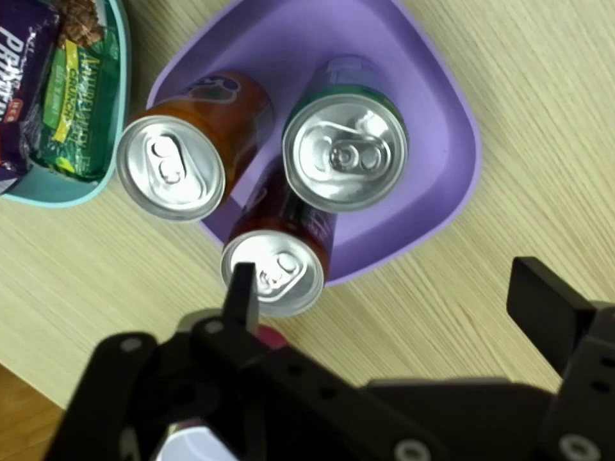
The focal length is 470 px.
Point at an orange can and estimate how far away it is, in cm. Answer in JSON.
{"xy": [190, 145], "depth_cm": 21.0}
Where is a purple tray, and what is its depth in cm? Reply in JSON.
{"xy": [270, 39], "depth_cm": 28.3}
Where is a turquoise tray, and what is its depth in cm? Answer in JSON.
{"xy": [45, 189], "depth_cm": 34.1}
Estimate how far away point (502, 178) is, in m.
0.31
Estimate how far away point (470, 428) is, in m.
0.08
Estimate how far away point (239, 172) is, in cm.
23.7
